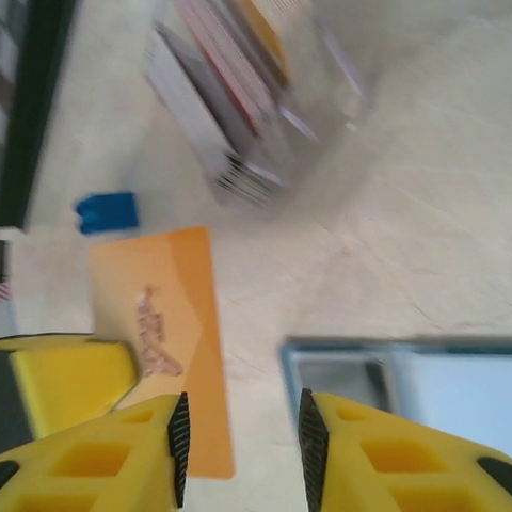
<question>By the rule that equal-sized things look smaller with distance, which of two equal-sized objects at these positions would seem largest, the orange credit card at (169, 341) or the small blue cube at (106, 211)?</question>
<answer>the orange credit card</answer>
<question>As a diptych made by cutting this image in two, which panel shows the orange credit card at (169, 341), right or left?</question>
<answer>left</answer>
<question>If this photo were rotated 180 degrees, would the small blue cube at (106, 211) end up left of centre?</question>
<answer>no</answer>
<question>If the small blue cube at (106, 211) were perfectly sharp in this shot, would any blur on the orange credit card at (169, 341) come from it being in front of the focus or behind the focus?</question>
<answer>in front of the focus</answer>
